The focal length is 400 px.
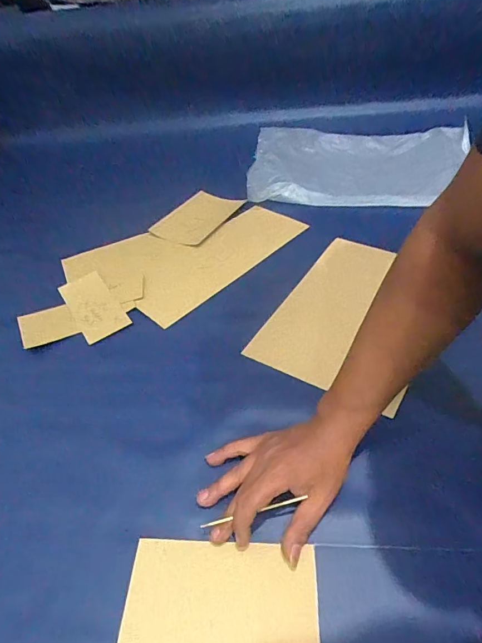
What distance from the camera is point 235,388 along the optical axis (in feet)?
1.682

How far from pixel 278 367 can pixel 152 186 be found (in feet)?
2.418

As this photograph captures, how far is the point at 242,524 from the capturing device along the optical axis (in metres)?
0.357

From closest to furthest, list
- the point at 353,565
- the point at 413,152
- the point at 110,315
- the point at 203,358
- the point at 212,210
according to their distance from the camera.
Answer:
the point at 353,565, the point at 203,358, the point at 110,315, the point at 212,210, the point at 413,152

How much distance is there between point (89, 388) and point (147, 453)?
12.8cm

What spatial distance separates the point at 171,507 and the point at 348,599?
0.626 ft

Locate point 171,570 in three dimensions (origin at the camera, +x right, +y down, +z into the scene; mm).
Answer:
(-66, 234, 361)

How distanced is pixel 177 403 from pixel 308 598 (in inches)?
10.16

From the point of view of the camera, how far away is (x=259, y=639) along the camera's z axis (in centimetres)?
31.9

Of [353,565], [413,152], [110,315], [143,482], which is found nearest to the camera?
[353,565]

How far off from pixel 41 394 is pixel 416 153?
2.904 feet

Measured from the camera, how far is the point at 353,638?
1.030 feet

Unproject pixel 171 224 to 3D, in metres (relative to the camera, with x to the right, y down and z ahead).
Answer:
(-0.134, -0.187, 0.779)

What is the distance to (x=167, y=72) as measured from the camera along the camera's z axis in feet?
2.999

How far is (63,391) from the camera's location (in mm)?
522

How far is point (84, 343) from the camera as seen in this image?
1.905 ft

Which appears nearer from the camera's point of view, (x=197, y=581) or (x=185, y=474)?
(x=197, y=581)

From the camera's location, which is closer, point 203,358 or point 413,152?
point 203,358

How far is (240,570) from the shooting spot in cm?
35.8

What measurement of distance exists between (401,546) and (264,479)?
143 mm

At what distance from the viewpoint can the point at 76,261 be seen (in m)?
0.709

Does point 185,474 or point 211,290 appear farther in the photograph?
point 211,290

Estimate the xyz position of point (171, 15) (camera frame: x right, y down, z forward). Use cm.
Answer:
(-11.8, -51.4, 70.3)
